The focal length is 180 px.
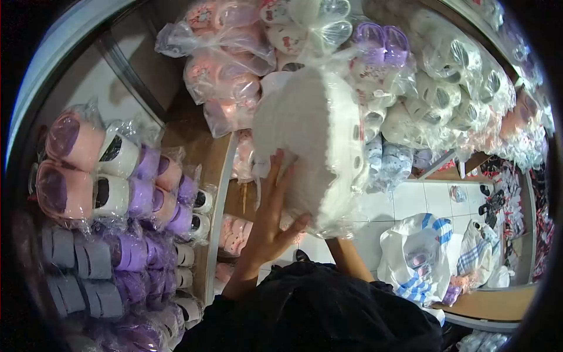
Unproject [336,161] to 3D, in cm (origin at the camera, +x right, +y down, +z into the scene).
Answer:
(5.6, -1.7, 18.3)

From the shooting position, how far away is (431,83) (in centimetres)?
34.3

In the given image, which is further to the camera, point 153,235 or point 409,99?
point 409,99

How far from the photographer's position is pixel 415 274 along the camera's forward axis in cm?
70.7

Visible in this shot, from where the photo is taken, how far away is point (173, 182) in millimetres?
417

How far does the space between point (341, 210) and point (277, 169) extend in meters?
0.099

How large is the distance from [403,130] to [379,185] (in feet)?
2.502

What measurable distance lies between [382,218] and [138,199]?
1.569m

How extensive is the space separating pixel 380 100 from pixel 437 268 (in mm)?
1143

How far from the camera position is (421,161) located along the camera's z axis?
1.184 m

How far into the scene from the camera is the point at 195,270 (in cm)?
50.1

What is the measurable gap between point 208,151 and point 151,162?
361 mm

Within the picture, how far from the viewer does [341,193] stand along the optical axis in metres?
0.209

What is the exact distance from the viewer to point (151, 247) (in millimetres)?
342

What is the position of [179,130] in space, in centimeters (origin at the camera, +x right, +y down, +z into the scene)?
(-50.4, -23.1, 76.2)

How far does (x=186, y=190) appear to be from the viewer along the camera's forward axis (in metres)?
0.480

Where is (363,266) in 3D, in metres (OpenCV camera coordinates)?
(0.166, 0.182, 0.312)

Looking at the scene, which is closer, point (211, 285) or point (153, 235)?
point (153, 235)

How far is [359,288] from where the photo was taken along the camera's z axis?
22.0 centimetres

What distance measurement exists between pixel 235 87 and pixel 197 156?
337mm
